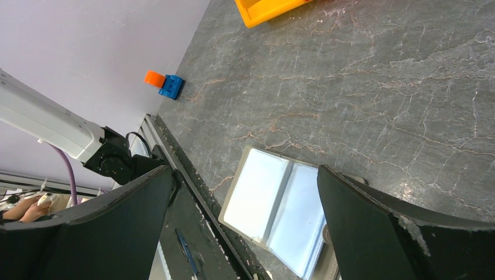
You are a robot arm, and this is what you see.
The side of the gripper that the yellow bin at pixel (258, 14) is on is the right.
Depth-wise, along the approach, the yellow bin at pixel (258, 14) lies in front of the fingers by 30.8 centimetres.
